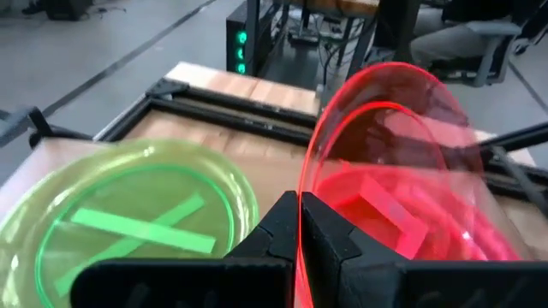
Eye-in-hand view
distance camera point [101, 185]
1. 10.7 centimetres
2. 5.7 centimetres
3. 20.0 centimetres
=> 3
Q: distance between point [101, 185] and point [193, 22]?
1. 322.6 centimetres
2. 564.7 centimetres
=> 1
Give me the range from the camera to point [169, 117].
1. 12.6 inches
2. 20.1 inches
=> 2
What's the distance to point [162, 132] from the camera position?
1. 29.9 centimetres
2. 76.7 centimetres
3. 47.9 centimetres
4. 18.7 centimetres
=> 3
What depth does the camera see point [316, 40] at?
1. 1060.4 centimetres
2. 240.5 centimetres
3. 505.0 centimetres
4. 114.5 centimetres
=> 2
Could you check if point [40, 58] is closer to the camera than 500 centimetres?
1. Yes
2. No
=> 1
